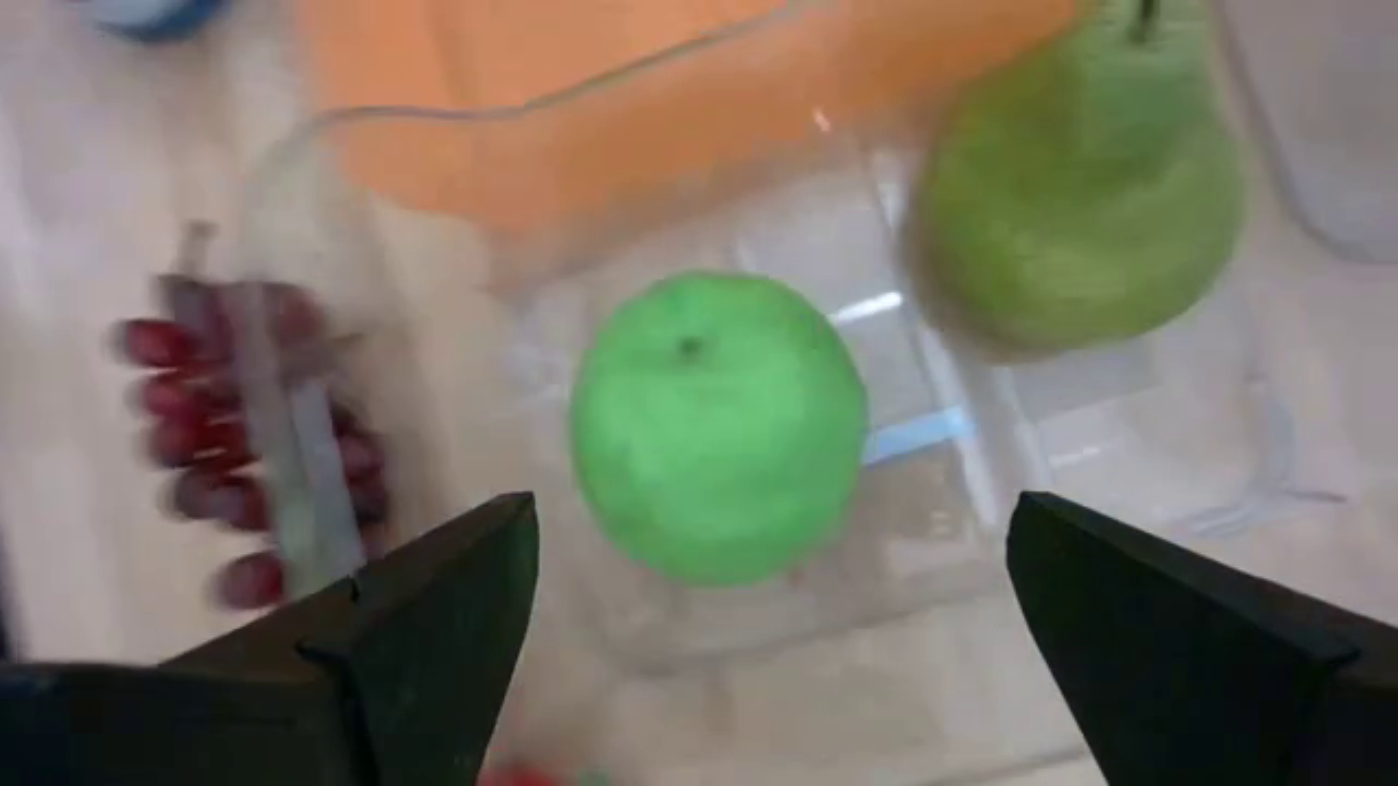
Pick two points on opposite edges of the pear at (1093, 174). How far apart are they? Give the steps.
Physical size ≈ 8.9 cm
Edges: (907, 217), (1233, 142)
Size in the image = √((1233 - 907)² + (217 - 142)²) = 335 px
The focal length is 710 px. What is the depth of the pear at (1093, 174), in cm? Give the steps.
Depth = focal length × physical size / size in the image = 710 × 8.9 / 335 = 18.9 cm
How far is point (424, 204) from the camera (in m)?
0.248
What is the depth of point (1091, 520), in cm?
9.3
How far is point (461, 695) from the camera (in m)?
0.081
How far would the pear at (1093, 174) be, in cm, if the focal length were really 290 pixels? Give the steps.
Depth = focal length × physical size / size in the image = 290 × 8.9 / 335 = 7.7 cm
